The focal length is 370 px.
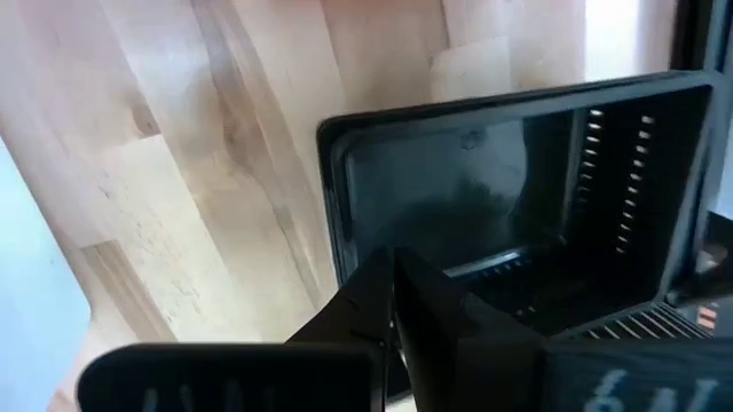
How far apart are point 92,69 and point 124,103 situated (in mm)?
18

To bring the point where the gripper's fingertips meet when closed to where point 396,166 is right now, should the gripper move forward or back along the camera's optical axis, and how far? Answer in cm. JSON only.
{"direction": "forward", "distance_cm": 7.9}

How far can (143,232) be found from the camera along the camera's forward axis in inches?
7.56

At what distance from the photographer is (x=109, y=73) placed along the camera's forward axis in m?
0.16

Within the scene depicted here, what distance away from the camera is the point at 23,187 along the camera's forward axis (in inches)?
6.77

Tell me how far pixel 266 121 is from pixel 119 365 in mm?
161

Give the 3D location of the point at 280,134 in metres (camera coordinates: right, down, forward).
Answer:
(-0.042, -0.036, 0.188)

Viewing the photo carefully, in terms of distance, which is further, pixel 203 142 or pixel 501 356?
pixel 203 142

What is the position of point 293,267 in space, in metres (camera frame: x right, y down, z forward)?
(-0.041, 0.036, 0.217)

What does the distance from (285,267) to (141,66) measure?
4.80 inches

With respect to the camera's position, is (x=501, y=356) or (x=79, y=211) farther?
(x=79, y=211)

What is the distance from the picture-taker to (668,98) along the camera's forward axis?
0.527 ft

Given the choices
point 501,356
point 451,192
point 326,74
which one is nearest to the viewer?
point 501,356

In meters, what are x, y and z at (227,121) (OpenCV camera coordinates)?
(-0.066, -0.040, 0.180)

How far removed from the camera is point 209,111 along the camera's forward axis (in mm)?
177

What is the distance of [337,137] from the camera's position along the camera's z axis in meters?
0.13

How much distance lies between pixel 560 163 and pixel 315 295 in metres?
0.16

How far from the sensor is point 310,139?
0.19m

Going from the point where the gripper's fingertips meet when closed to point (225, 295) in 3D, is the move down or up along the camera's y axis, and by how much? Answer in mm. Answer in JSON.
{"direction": "down", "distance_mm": 33}

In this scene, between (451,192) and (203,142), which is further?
(451,192)

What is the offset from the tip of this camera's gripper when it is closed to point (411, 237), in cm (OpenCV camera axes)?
(1.6, -0.1, 10.0)

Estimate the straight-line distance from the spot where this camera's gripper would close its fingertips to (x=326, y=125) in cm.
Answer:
5.7

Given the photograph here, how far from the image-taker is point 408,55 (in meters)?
0.19

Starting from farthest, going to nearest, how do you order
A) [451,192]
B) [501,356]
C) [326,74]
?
[451,192]
[326,74]
[501,356]

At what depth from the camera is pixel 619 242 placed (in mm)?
202

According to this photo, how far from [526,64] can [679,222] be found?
107 mm

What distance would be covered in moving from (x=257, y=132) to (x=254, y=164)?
0.02 meters
